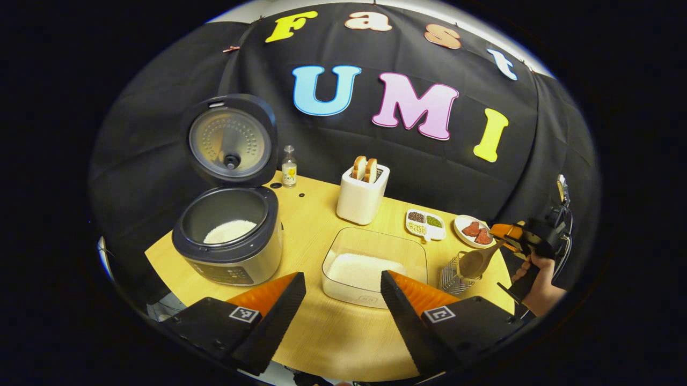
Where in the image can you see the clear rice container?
[374,265]

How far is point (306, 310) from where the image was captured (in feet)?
0.886

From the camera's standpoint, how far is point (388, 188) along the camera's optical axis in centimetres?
80.0

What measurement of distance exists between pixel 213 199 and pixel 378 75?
0.793 m

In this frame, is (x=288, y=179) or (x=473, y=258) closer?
(x=473, y=258)

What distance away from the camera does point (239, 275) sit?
23.0cm

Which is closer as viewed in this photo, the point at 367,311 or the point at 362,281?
the point at 367,311

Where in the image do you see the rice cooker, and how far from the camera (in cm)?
(228, 236), 32.9 cm

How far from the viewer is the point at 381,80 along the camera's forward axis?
0.562 meters

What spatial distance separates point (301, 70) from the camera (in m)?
0.597

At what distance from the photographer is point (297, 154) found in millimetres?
824

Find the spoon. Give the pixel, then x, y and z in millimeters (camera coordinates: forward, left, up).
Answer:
(475,262), at (269, -296, -169)

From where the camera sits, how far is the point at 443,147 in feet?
2.097

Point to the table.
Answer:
(316, 332)

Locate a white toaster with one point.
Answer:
(360, 195)

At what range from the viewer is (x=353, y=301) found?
28.0 centimetres

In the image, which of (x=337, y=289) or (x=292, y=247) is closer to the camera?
(x=337, y=289)

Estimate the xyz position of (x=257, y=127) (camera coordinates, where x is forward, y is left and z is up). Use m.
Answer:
(0.278, 0.166, 0.152)

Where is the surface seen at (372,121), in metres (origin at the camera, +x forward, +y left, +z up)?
(0.672, -0.129, 0.366)

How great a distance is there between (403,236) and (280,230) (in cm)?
37.2

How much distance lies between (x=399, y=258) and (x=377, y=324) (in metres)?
0.202

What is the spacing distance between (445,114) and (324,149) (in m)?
0.588

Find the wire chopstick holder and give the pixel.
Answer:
(453,276)
